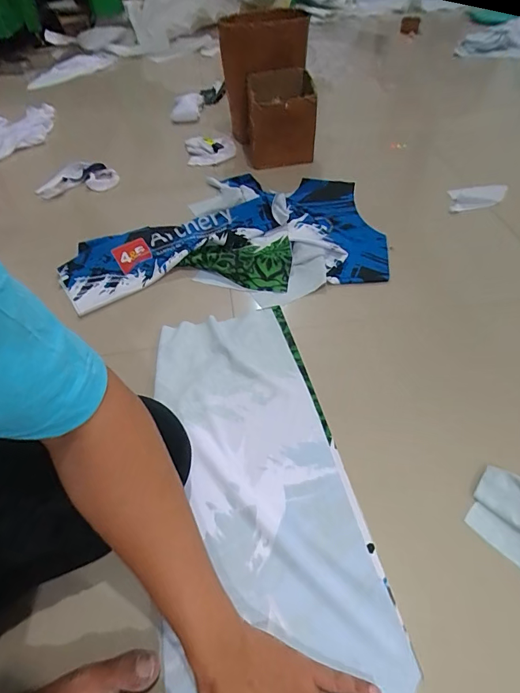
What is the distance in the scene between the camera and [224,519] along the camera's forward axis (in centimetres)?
49.2

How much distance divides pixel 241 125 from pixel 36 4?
1.440 meters

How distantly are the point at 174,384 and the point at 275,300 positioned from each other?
24.7 centimetres

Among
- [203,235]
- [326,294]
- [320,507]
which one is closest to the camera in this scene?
[320,507]

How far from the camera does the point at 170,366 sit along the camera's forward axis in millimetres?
640

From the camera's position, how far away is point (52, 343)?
28.3 cm

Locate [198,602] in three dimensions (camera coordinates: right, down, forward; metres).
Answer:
(-0.054, 0.222, 0.348)

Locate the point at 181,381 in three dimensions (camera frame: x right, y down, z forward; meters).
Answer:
(-0.122, 0.054, 0.623)

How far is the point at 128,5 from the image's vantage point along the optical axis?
1634 mm

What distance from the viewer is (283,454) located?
54.4 cm

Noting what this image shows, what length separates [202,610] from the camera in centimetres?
35.0

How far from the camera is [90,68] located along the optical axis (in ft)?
5.063

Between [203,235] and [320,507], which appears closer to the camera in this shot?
[320,507]

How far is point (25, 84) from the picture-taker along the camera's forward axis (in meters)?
1.560

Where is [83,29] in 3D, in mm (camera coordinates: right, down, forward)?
(-730, -1312, 1661)

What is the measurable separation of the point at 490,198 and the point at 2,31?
1806mm

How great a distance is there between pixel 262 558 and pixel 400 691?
17.4cm

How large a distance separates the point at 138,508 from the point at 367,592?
0.894ft

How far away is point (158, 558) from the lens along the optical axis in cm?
34.0

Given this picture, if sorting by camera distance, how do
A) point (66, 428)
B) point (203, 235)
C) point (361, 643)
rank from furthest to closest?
point (203, 235), point (361, 643), point (66, 428)

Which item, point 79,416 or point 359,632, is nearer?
point 79,416

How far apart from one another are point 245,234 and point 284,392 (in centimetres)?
38.2

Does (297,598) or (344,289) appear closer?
(297,598)
